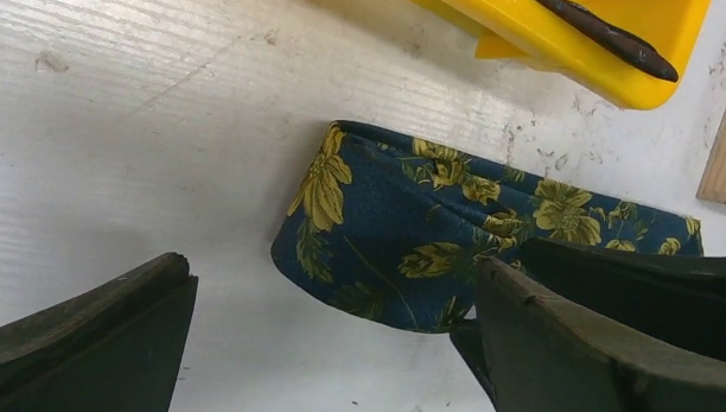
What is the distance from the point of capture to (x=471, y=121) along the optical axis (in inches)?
9.45

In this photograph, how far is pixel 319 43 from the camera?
0.196m

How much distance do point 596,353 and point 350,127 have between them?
0.140m

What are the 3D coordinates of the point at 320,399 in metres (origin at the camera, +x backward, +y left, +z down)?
(-0.234, 0.019, 0.088)

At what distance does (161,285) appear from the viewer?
0.402 feet

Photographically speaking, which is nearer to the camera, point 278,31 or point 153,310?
point 153,310

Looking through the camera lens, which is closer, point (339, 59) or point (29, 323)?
point (29, 323)

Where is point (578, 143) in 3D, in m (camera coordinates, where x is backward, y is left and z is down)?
(-0.279, -0.116, -0.034)

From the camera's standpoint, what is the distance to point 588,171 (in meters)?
0.289

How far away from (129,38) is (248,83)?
4.2 cm

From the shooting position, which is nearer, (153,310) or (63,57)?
(153,310)

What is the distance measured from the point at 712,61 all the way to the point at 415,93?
0.731 feet

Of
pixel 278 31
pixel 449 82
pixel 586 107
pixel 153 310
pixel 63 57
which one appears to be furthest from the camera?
pixel 586 107

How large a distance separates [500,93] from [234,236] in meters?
0.140

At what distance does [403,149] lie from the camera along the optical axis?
0.215 meters

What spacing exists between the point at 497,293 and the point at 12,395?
0.100 meters

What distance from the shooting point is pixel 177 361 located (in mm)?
134

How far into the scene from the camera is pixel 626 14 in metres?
0.219

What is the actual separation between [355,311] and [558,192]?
148 millimetres

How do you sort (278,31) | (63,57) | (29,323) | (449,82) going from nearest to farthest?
(29,323) → (63,57) → (278,31) → (449,82)

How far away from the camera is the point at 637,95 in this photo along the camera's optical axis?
7.74 inches

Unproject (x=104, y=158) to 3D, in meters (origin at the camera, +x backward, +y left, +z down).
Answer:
(-0.168, 0.086, -0.016)

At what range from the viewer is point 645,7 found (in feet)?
0.701
